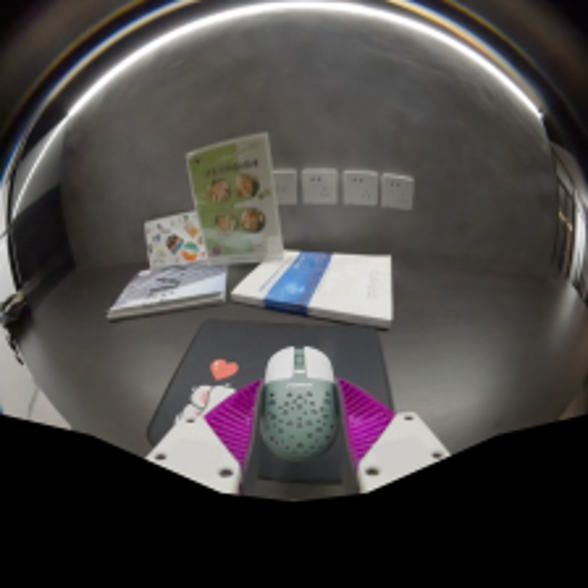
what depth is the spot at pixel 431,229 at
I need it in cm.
54.4 centimetres from the camera.
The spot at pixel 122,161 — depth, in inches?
The spot at pixel 122,161 sits about 19.2 inches away.
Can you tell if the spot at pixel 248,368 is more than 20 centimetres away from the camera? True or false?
true
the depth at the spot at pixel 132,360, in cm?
Maybe 30.4 centimetres.
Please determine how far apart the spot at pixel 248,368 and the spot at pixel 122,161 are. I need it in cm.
Best guess: 76.7 centimetres.
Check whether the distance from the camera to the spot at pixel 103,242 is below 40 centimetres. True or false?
false
